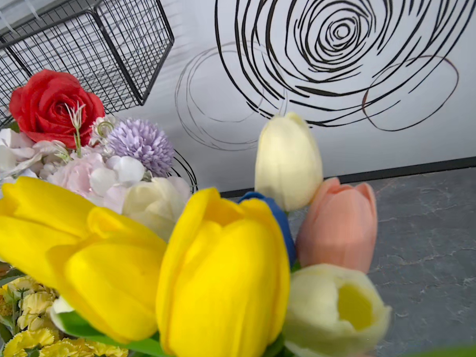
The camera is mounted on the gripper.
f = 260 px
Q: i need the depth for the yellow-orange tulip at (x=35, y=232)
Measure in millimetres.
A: 79 millimetres
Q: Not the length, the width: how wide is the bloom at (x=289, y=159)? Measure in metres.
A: 0.030 metres
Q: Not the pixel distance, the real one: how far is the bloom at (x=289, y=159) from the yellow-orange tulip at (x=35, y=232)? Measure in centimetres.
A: 10.1 centimetres
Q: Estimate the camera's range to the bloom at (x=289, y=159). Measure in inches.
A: 4.7 inches
